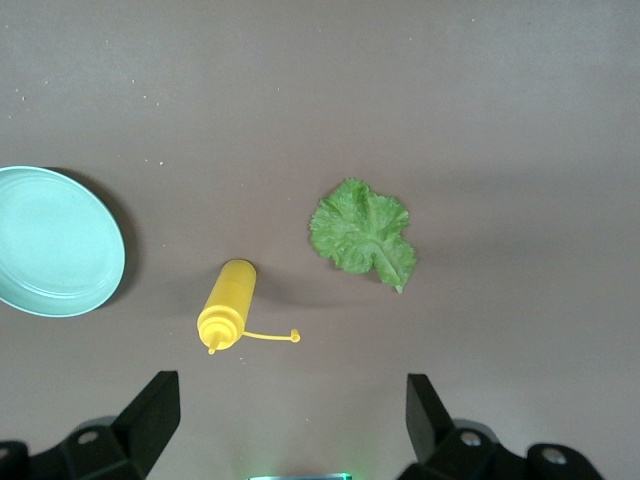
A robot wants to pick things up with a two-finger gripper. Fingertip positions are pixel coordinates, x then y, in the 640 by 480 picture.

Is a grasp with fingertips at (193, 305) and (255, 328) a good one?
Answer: Yes

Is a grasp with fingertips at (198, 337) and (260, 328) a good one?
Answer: Yes

